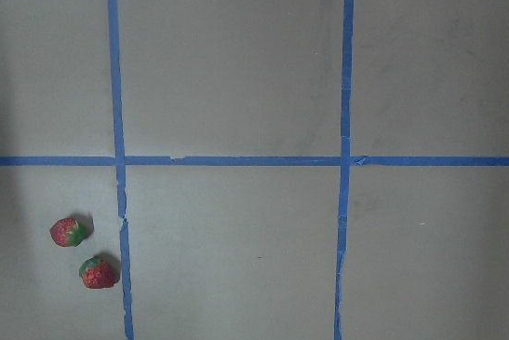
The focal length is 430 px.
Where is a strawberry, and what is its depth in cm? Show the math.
Location: (67, 231)
Opposite edges: (56, 221), (78, 243)
Size in the image = √((78 - 56)² + (243 - 221)²) = 31 px
Physical size ≈ 3.2 cm
Depth = focal length · physical size / size in the image = 430 · 3.2 / 31 = 44.4 cm
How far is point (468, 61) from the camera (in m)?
0.455
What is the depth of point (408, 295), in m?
0.498
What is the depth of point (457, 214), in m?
0.482
